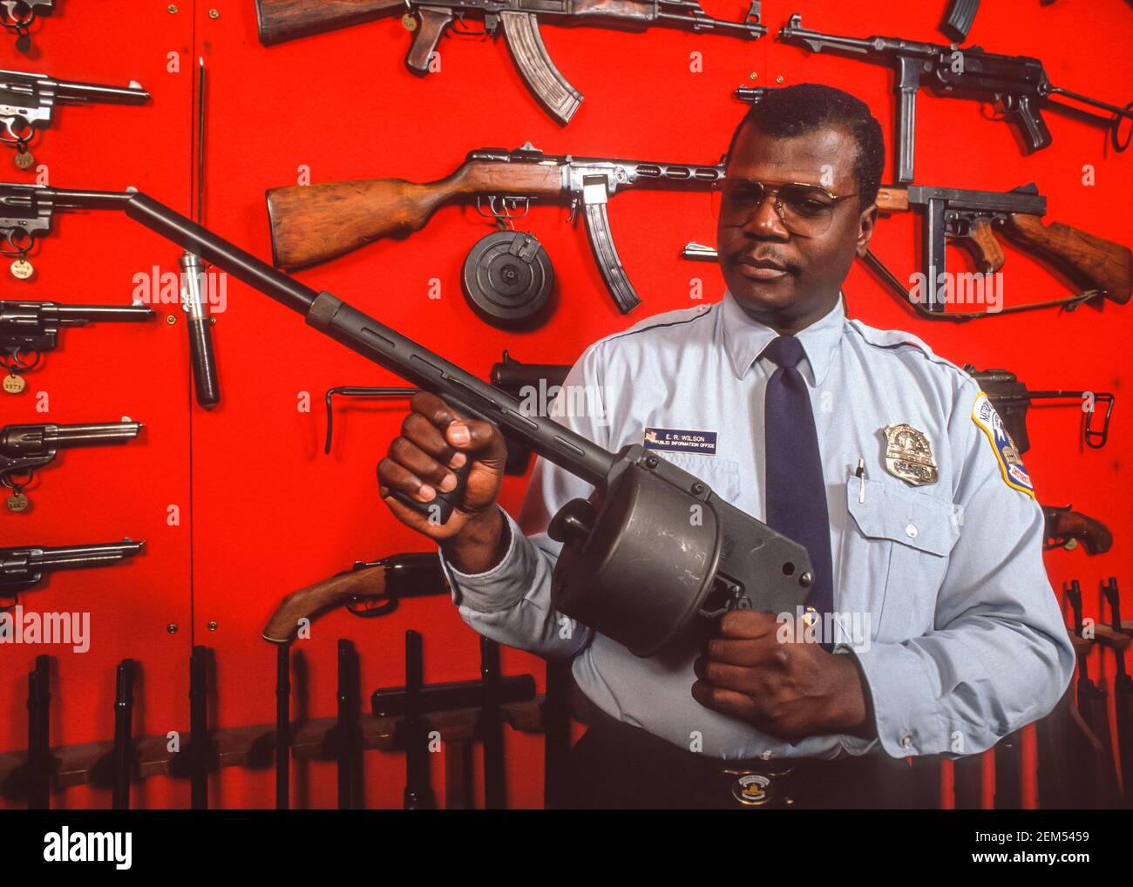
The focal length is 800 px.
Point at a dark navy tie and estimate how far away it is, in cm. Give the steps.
Pixel: (796, 469)
Endpoints: (775, 338), (827, 648)
Size in the image = √((827 - 775)² + (648 - 338)²) = 314 px
Actual size ≈ 30.0 cm
Depth = focal length × actual size / size in the image = 800 × 30.0 / 314 = 76.4 cm
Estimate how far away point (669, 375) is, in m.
0.844
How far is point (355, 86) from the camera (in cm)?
107.9
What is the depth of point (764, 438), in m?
0.787
